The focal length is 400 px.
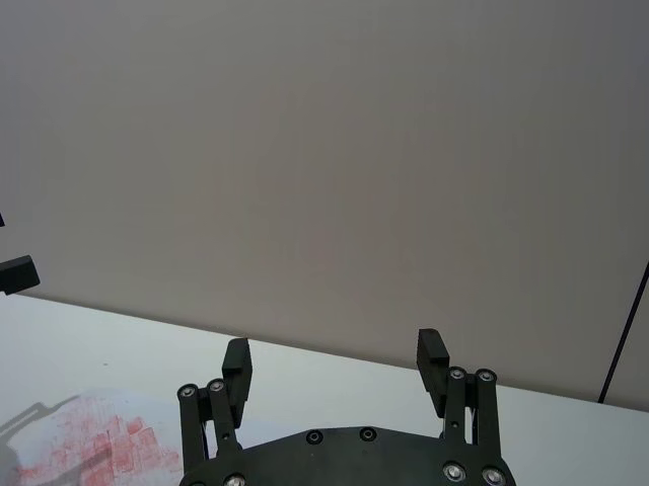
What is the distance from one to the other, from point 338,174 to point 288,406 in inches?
9.18

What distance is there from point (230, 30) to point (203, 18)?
0.099 ft

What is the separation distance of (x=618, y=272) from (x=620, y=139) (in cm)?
12.7

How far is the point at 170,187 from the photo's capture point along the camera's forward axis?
449 millimetres

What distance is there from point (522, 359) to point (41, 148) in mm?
600

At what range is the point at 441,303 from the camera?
1.406ft

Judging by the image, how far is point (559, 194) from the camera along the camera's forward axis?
1.202 feet

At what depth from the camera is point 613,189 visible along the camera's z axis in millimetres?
356

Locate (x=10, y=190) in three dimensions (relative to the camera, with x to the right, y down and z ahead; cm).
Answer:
(-39.7, -6.5, 49.5)

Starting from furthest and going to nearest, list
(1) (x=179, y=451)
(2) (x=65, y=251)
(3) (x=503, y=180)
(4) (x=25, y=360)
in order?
(2) (x=65, y=251) > (4) (x=25, y=360) > (3) (x=503, y=180) > (1) (x=179, y=451)

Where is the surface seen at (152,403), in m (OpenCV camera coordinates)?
(-0.165, 0.153, 0.375)

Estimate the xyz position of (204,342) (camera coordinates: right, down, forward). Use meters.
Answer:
(-0.143, 0.117, 0.465)

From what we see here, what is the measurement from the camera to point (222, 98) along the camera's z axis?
40.1 centimetres

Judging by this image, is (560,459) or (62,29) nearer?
(560,459)

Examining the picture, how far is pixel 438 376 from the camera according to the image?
0.478 ft

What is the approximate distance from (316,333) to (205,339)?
0.133 metres

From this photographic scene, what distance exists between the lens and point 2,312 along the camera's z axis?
48.1cm

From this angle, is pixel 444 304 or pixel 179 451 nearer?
pixel 179 451

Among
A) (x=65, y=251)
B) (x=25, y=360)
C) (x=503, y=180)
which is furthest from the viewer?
(x=65, y=251)

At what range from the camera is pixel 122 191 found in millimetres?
465

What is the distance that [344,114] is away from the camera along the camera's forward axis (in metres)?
0.381

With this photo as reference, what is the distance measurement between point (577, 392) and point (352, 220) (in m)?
0.309

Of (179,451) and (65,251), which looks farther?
(65,251)
